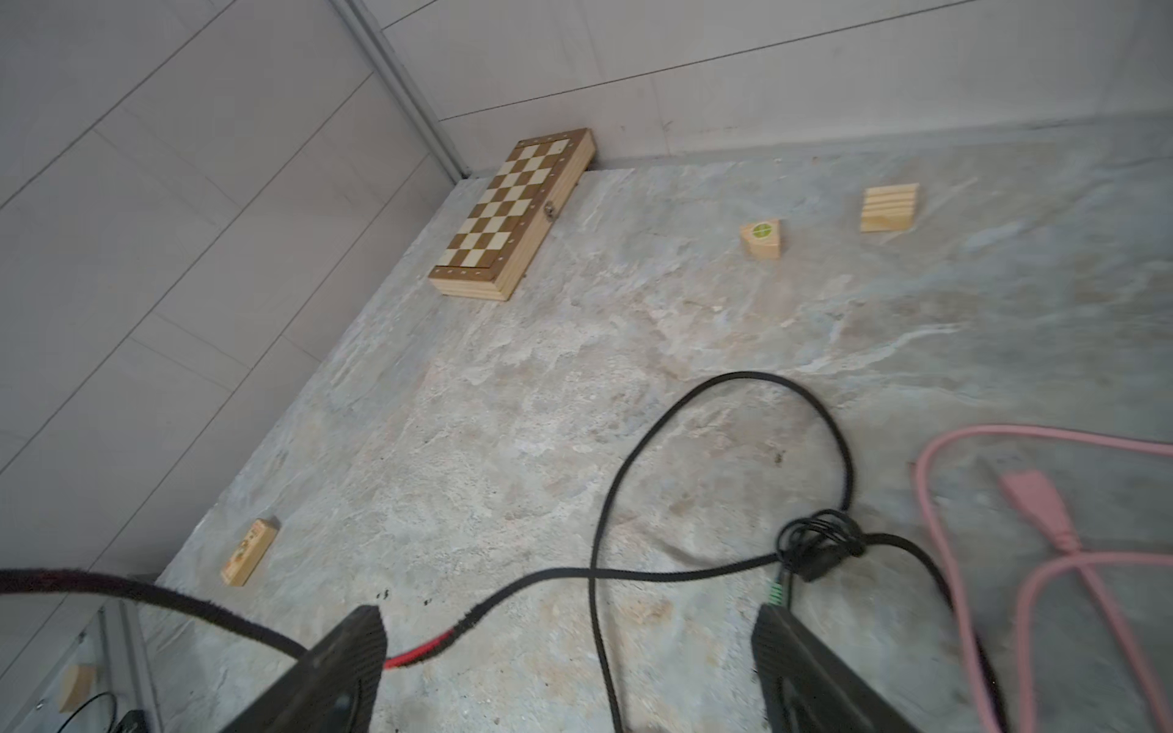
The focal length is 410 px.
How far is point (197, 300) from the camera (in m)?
0.528
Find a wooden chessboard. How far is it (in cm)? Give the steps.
Position in the image: (498, 237)
Endpoints: (462, 296), (570, 131)
Apparent span = √((570 − 462)² + (296 − 131)²) = 197 px
Real span ≈ 24.7 cm
Depth = focal length × real span / apparent span = 410 × 24.7 / 197 = 51.4 cm
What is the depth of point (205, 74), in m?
0.487
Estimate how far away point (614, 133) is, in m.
0.513
